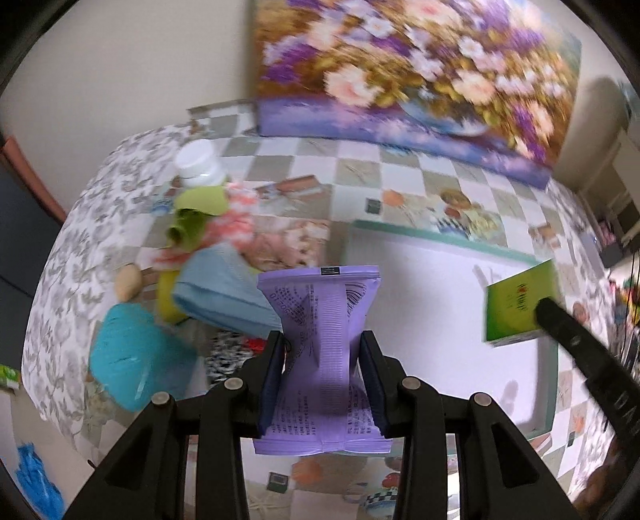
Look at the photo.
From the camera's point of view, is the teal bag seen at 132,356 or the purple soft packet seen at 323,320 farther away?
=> I'd go with the teal bag.
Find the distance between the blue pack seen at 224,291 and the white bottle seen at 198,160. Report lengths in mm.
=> approx 150 millimeters
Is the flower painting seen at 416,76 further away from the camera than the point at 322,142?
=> No
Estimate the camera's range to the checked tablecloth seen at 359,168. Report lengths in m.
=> Around 0.338 meters.
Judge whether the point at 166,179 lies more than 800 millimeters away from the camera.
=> No
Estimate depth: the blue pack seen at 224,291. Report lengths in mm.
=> Somewhere near 172 millimeters.
